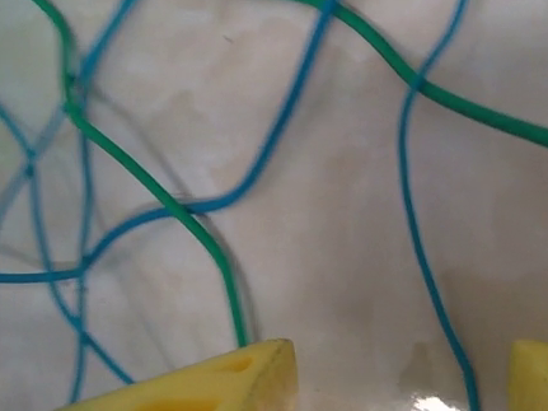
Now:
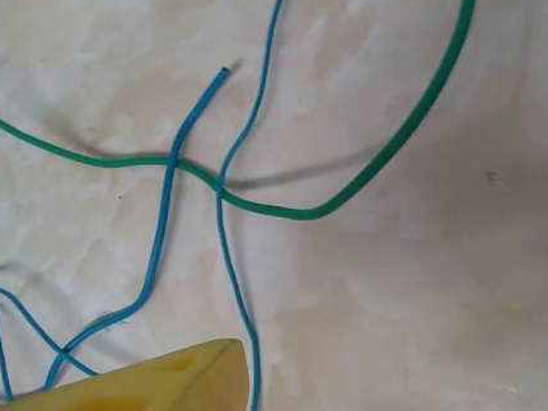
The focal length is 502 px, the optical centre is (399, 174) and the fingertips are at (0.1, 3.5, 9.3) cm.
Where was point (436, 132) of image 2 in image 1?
out of view
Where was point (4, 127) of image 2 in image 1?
out of view
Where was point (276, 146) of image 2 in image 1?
[519, 21]
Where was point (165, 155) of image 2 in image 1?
out of view
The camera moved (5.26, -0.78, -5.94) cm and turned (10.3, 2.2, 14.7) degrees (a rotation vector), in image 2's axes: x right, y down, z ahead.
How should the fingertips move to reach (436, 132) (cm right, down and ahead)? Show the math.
Same point in image 1: out of view, so can't triangulate
Estimated depth ~ 14.4 cm
Right of the camera = (x - centre x) * depth / focal length = (436 - 399) * 14.4 / 502 = 1.1 cm
Down from the camera = (y - centre y) * depth / focal length = (132 - 174) * 14.4 / 502 = -1.2 cm
Offset = (right, down, depth) - fingertips = (1.1, -1.2, 14.4) - (0.1, 3.5, 9.3) = (1.0, -4.7, 5.1) cm
Between the fingers? no
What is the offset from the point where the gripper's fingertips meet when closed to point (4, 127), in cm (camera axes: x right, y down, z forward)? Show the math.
Same point in image 1: out of view, so can't triangulate
Estimated depth ~ 20.8 cm
Right of the camera ~ -16.6 cm
Down from the camera ~ -2.0 cm
Offset = (right, down, depth) - fingertips = (-16.6, -2.0, 20.8) - (0.1, 3.5, 9.3) = (-16.7, -5.5, 11.5) cm
Between the fingers? no
